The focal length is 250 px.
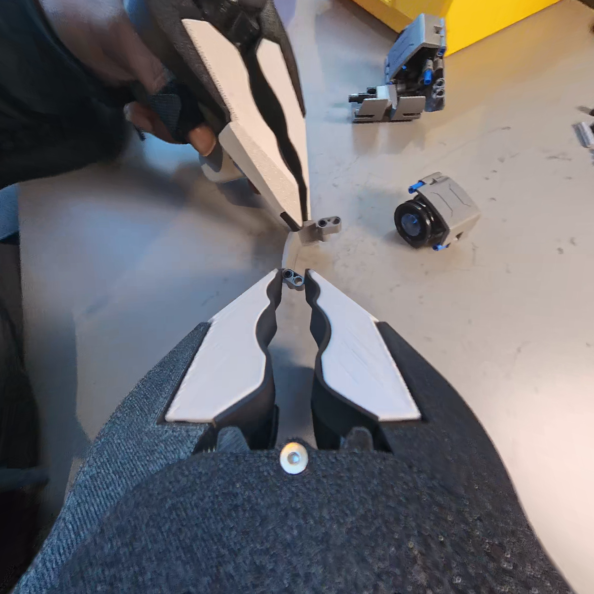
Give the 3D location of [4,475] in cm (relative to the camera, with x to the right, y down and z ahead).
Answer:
(-12.9, 7.8, 10.9)

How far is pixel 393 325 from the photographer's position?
0.521ft

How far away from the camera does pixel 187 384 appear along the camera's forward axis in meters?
0.071

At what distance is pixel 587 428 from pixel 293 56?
26.9 cm

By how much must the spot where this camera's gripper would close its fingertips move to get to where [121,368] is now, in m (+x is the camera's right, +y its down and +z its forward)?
(-0.114, 0.061, 0.009)

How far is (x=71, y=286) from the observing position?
0.610 feet

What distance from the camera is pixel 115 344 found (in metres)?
0.168

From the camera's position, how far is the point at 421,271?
0.170 m

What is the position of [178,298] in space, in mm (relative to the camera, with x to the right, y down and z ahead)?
(-83, 1, 176)

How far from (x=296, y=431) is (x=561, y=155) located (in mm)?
282

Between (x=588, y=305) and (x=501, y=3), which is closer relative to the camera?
(x=588, y=305)

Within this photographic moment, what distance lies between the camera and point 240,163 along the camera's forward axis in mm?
133

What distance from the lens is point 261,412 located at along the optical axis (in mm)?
72

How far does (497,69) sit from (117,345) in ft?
1.302

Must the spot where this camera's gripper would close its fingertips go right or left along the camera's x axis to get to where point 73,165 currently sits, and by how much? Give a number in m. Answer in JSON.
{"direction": "left", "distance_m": 0.196}

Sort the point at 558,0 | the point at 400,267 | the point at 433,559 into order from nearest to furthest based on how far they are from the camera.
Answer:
1. the point at 433,559
2. the point at 400,267
3. the point at 558,0

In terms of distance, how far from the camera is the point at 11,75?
6.78 inches

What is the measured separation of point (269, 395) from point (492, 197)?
21.6 cm

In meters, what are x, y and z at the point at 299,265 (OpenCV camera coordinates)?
(0.002, -0.022, 0.178)

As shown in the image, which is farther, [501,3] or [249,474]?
[501,3]

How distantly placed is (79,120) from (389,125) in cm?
27.2

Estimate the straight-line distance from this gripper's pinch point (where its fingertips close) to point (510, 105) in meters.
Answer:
0.246

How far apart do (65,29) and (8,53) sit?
2.42 inches

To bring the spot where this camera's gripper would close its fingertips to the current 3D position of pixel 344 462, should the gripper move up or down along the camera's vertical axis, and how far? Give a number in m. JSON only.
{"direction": "down", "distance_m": 0.048}

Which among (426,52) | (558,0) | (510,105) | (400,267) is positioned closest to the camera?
(400,267)

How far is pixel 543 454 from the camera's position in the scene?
0.426ft

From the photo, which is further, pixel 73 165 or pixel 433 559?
pixel 73 165
